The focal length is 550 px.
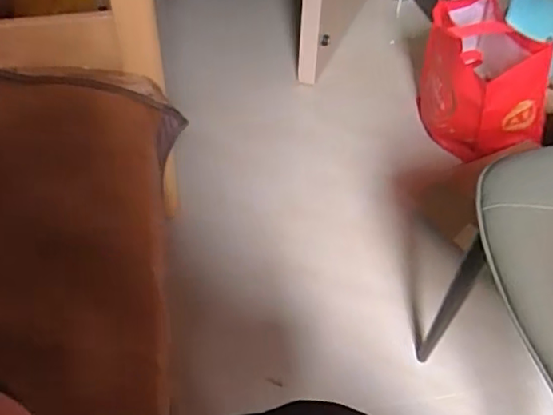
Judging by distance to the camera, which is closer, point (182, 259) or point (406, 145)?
point (182, 259)

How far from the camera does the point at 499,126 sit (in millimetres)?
1160

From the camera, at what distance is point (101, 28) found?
2.771 feet

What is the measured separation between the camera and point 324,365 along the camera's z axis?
92.0 centimetres

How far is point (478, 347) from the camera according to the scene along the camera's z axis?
883mm

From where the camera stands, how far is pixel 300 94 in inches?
60.49

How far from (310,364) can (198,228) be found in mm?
342

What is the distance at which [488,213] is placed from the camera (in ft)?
1.953

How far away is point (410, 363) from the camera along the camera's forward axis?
908 millimetres

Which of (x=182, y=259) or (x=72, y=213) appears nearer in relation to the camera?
(x=72, y=213)

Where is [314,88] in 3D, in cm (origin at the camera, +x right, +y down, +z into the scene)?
(9.9, -32.1, 149.9)

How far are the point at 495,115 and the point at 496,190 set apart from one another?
582mm

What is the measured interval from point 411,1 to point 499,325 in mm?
1221

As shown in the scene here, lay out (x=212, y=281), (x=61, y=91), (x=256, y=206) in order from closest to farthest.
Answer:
(x=61, y=91)
(x=212, y=281)
(x=256, y=206)

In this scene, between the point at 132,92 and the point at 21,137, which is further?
the point at 132,92

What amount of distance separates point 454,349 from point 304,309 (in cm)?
25.2

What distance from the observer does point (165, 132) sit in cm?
89.8

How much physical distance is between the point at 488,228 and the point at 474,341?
357 millimetres

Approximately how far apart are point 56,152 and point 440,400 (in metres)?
0.679

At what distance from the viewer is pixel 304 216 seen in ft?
3.570

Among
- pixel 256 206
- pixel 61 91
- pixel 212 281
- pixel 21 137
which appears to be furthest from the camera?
pixel 256 206

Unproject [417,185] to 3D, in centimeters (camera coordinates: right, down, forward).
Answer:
(30.8, -4.9, 124.6)

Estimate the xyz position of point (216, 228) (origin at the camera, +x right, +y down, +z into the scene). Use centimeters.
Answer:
(-12.1, 4.2, 108.1)
